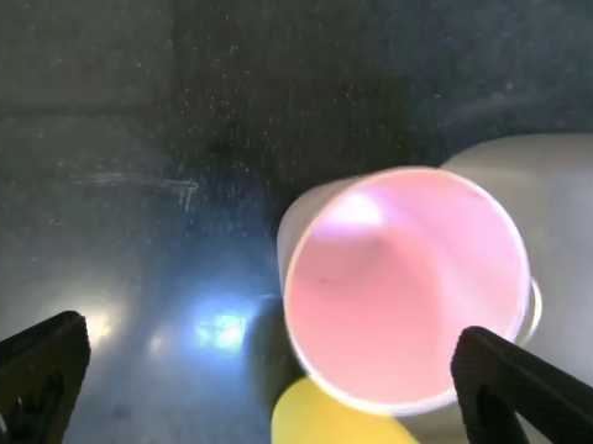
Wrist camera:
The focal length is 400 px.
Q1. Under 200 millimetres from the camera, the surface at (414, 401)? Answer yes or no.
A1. Yes.

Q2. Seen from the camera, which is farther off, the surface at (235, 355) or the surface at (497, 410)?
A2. The surface at (235, 355).

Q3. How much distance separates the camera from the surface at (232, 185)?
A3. 192 millimetres.

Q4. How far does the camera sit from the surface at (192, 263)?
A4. 192 millimetres.

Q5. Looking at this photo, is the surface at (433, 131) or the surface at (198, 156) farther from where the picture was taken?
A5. The surface at (433, 131).

